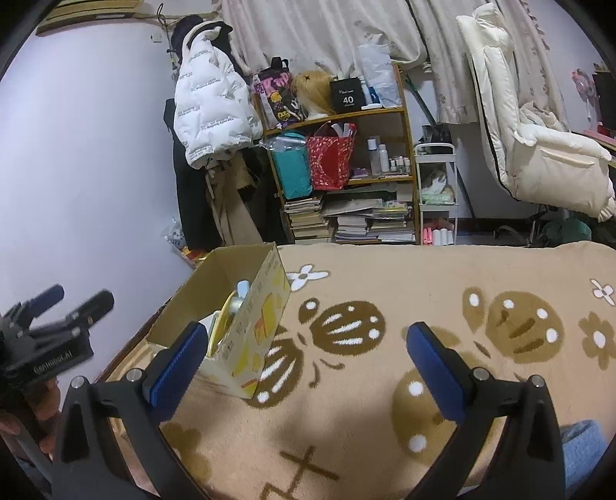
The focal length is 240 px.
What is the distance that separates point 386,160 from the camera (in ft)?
3.50

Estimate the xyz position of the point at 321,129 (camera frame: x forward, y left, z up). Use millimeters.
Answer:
(946, -60, 556)

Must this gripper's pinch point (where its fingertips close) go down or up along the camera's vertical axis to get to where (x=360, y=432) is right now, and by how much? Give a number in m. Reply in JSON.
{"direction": "down", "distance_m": 0.167}

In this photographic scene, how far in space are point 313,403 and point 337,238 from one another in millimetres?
1039

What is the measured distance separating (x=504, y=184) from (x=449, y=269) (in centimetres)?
50.8

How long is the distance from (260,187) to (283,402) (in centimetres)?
118.2

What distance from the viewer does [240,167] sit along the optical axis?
44.76 inches

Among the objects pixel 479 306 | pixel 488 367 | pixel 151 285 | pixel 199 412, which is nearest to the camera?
pixel 488 367

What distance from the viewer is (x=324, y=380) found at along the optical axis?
288 millimetres

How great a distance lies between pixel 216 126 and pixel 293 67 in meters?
0.59

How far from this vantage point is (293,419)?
0.800ft

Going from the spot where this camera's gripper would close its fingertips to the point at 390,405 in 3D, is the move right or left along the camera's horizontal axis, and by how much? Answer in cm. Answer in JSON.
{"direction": "right", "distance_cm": 9.8}

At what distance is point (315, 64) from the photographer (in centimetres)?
94.7

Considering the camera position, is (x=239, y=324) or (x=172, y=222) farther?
(x=172, y=222)

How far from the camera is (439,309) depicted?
0.34 m

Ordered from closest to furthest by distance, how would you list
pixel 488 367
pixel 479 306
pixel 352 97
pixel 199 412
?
pixel 488 367, pixel 199 412, pixel 479 306, pixel 352 97

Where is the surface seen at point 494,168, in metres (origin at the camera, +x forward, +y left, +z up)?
(0.602, -0.654, 0.306)

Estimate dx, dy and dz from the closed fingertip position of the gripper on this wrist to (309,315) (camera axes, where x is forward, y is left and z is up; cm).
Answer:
(26.7, -0.2, -6.6)

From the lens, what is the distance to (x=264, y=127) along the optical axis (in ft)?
3.33

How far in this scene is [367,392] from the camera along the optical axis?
0.26m

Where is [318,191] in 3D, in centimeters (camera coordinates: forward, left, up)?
(118.1, -5.5, 32.6)

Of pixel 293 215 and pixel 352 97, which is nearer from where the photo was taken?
pixel 352 97

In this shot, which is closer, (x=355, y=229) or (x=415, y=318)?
(x=415, y=318)

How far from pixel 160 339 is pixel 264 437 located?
207mm

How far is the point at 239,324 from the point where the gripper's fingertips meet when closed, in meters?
0.17

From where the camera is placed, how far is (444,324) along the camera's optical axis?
30.9 centimetres

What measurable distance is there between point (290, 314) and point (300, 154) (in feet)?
2.68
